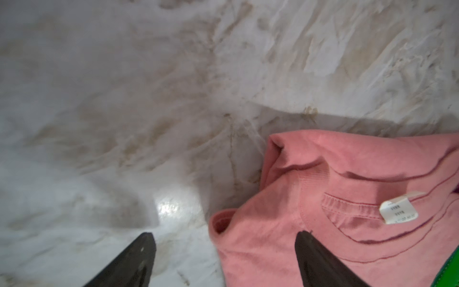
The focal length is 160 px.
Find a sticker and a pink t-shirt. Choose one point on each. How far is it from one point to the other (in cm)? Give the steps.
Sticker: pixel (397, 210), depth ≈ 12.7 cm
Pink t-shirt: pixel (318, 168), depth ≈ 10.3 cm
Difference across the image ≈ 8.4 cm
Depth difference = 12.7 − 10.3 = 2.4 cm
Total distance = √(difference across the image² + depth difference²) = √(8.4² + 2.4²) = 8.7 cm
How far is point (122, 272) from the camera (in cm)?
6.4
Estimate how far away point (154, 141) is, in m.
0.091
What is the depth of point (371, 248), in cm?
14.2
